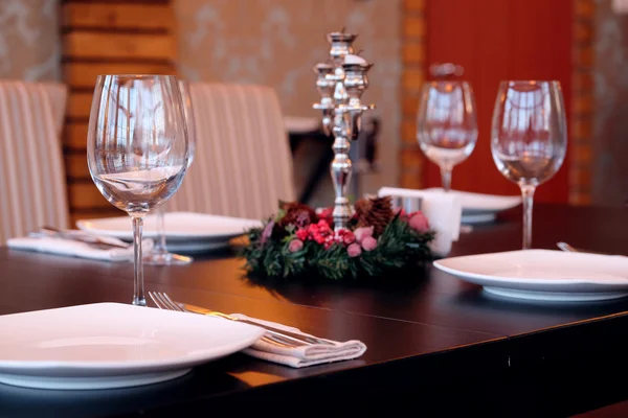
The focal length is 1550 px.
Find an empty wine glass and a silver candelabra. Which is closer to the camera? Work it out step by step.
Empty wine glass: at (137, 148), depth ≈ 143.4 cm
Silver candelabra: at (342, 111), depth ≈ 195.9 cm
Compare the depths: 143.4 < 195.9
Closer to the camera: empty wine glass
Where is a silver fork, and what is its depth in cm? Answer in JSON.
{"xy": [268, 327], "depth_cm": 142.3}
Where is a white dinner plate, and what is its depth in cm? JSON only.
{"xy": [177, 229], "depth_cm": 224.1}
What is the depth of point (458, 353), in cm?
138.5
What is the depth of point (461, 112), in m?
2.322
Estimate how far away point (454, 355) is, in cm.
138.1
